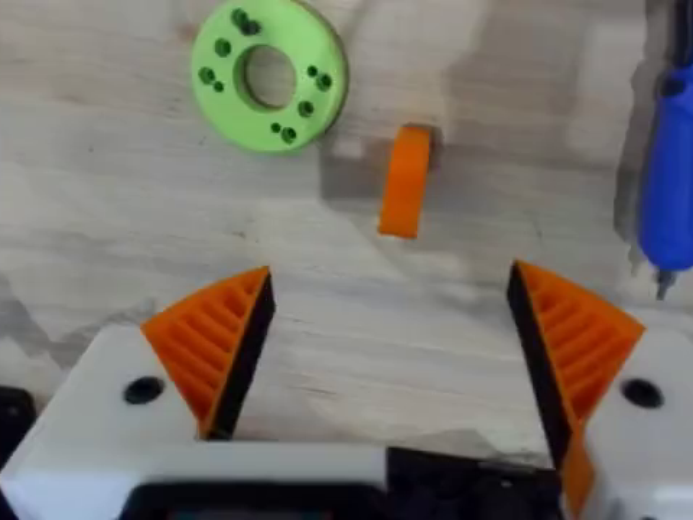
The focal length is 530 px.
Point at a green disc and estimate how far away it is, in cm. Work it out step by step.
Location: (250, 23)
Opposite edges: (192, 75), (347, 75)
Span in the image = 347 - 192 = 155 px
Physical span ≈ 9.1 cm
Depth = focal length × physical span / span in the image = 530 × 9.1 / 155 = 31.1 cm
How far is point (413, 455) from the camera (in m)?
0.424
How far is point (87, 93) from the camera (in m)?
0.339
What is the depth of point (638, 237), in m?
0.318
